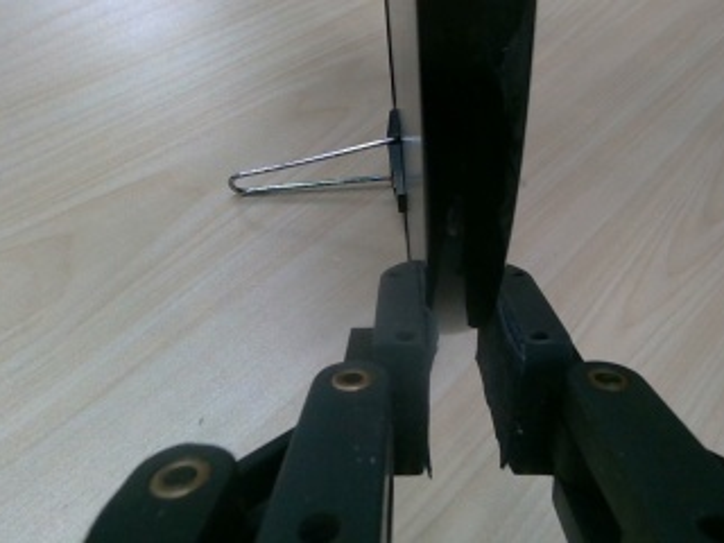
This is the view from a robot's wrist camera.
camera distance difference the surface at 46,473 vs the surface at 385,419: 100 millimeters.
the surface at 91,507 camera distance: 162 millimeters.
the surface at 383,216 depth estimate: 220 millimeters.
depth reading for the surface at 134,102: 235 millimeters.
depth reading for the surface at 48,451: 168 millimeters.
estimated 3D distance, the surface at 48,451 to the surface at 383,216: 149 millimeters.
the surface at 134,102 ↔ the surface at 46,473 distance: 158 millimeters.
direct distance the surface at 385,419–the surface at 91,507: 142 millimeters.
